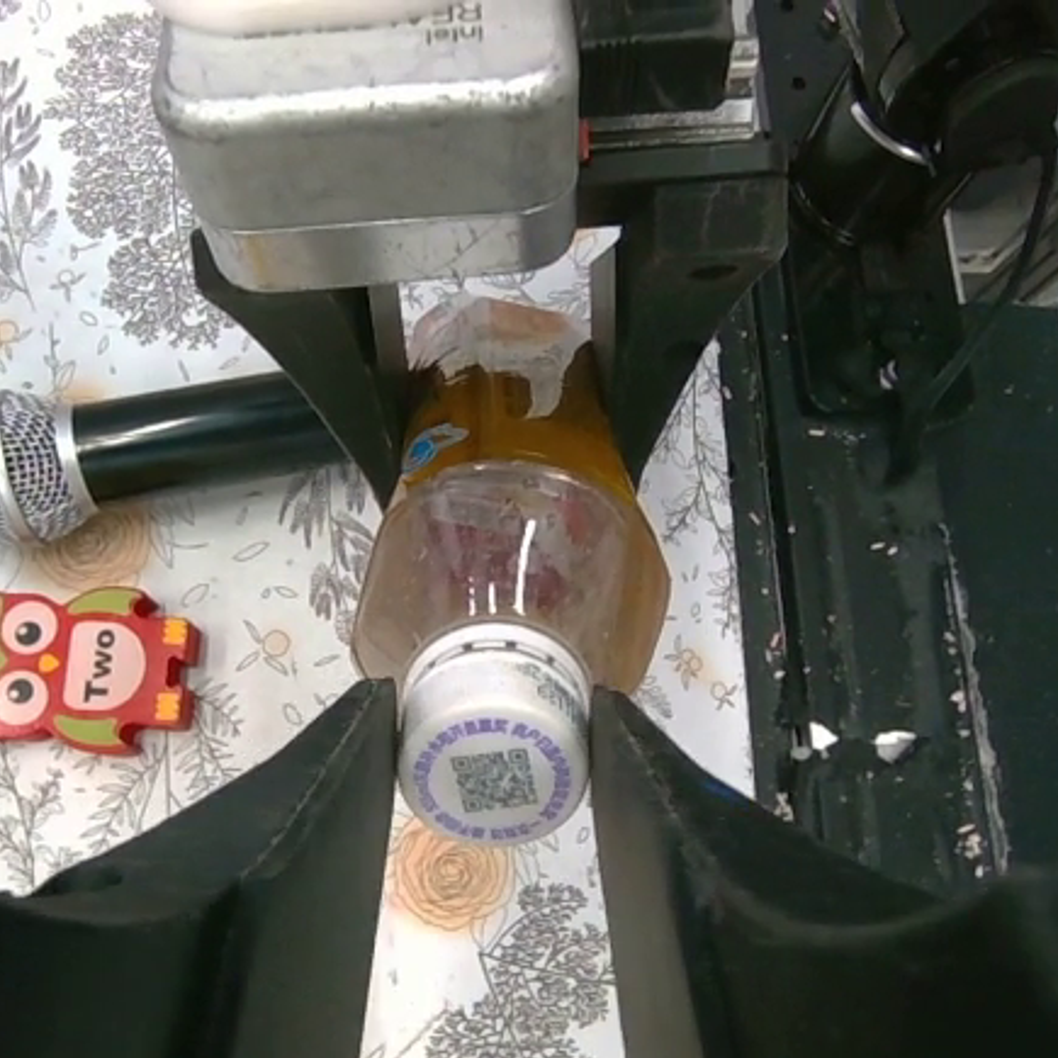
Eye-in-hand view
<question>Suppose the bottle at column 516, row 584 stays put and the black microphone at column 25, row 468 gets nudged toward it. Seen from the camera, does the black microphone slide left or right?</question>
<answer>Right</answer>
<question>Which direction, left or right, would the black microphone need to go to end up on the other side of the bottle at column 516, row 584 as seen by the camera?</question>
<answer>Right</answer>
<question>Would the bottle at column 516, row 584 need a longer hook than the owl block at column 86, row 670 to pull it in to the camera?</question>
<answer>No</answer>
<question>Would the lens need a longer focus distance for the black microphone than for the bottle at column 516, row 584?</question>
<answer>Yes</answer>
